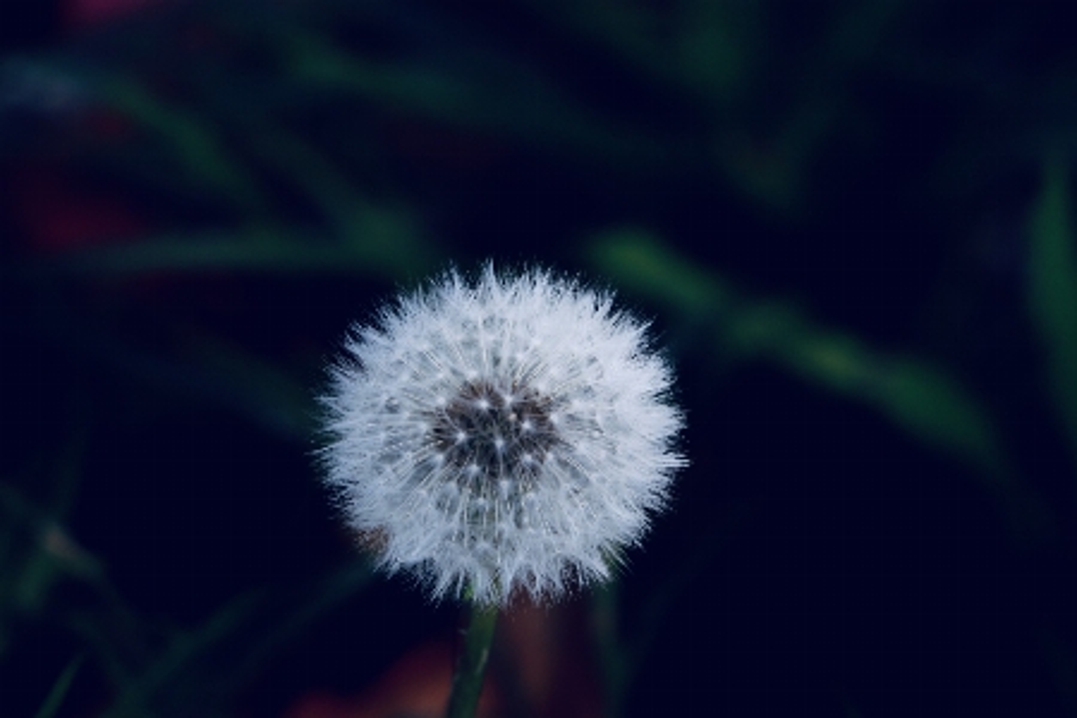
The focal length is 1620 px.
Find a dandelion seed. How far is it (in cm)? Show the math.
Location: (501, 434)
Edge pixels: (329, 443), (678, 429)
Apparent size = sqrt((678 - 329)^2 + (443 - 429)^2) = 349 px
True size: about 4.1 cm
Depth = focal length * true size / apparent size = 1620 * 4.1 / 349 = 19.0 cm
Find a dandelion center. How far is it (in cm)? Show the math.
Location: (494, 431)
Edge pixels: (431, 431), (556, 431)
Apparent size = 556 - 431 = 125 px
True size: about 1.5 cm
Depth = focal length * true size / apparent size = 1620 * 1.5 / 125 = 19.4 cm
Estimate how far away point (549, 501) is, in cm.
18.6
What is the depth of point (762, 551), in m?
0.28
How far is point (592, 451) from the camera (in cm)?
18.9
